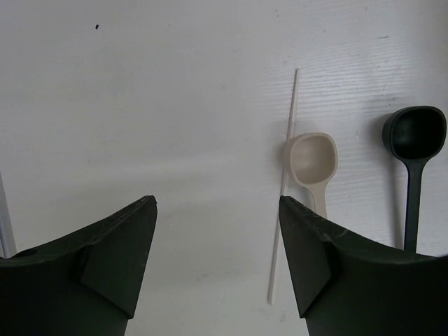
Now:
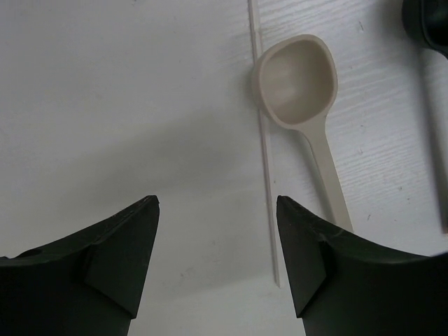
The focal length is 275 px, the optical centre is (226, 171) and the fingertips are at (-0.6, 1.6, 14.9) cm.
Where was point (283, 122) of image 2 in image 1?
[299, 181]
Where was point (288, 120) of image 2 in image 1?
[302, 180]
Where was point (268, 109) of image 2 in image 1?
[292, 170]
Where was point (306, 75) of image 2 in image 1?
[319, 155]
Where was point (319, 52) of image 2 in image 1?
[329, 144]
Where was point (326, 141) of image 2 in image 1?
[324, 200]
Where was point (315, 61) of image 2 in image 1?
[326, 149]
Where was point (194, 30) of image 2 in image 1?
[254, 112]
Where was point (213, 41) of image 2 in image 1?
[264, 121]
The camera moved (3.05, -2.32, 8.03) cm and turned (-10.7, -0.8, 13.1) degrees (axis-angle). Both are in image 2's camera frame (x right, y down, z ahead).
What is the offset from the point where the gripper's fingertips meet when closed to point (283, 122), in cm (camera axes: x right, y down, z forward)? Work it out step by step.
Same point in image 1: (299, 181)
Lens distortion: small
Corrected for the turn = (299, 181) rotated by (10.7, 0.8, -13.1) degrees = (299, 112)
Disparity in x = 299 - 283 = 16 px
Pixels from centre = 299 - 226 = 73 px
Depth = (focal length * move right - pixels from centre * move ahead) / disparity = (275 * 3.05 - 73 * 8.03) / 16 = (838.75 - 586.19) / 16 = 252.56 / 16 = 15.8 cm
Right of the camera = (x - centre x) * depth / focal length = (283 - 226) * 15.8 / 275 = 3.3 cm
Down from the camera = (y - centre y) * depth / focal length = (122 - 171) * 15.8 / 275 = -2.8 cm
From the fingertips = (right, down, depth) - fingertips = (3.3, -2.8, 15.8) - (-0.6, 1.6, 14.9) = (3.9, -4.4, 0.9) cm
Would closing now pinch that exact spot? no
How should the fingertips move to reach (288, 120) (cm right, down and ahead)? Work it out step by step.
Same point in image 1: (302, 180)
Lens distortion: small
Corrected for the turn = (302, 180) rotated by (10.7, 0.8, -13.1) degrees = (302, 110)
Disparity in x = 302 - 288 = 14 px
Pixels from centre = 302 - 226 = 76 px
Depth = (focal length * move right - pixels from centre * move ahead) / disparity = (275 * 3.05 - 76 * 8.03) / 14 = (838.75 - 610.28) / 14 = 228.47 / 14 = 16.3 cm
Right of the camera = (x - centre x) * depth / focal length = (288 - 226) * 16.3 / 275 = 3.7 cm
Down from the camera = (y - centre y) * depth / focal length = (120 - 171) * 16.3 / 275 = -3.0 cm
From the fingertips = (right, down, depth) - fingertips = (3.7, -3.0, 16.3) - (-0.6, 1.6, 14.9) = (4.3, -4.6, 1.4) cm
Would closing now pinch that exact spot? no
